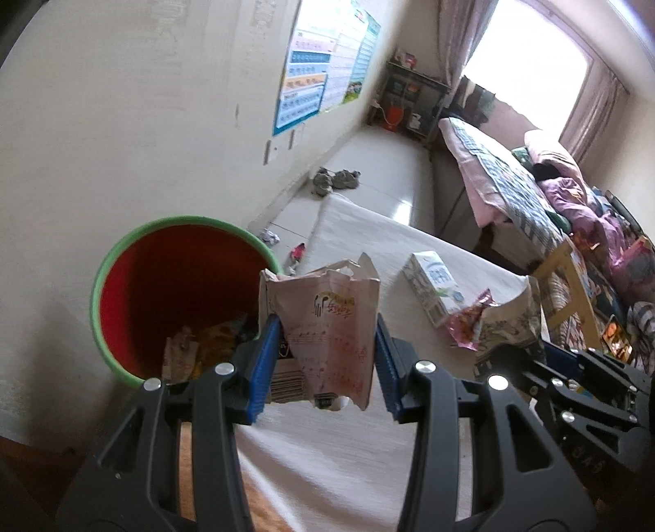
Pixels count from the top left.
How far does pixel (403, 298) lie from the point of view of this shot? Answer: 34.8 centimeters
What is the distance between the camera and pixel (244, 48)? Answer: 37.7 centimeters
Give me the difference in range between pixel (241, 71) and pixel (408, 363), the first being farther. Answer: 34.0 centimeters
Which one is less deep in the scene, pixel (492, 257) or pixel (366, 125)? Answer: pixel (492, 257)
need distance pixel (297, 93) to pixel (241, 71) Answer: 34.9 centimeters
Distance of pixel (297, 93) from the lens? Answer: 72.6 centimeters
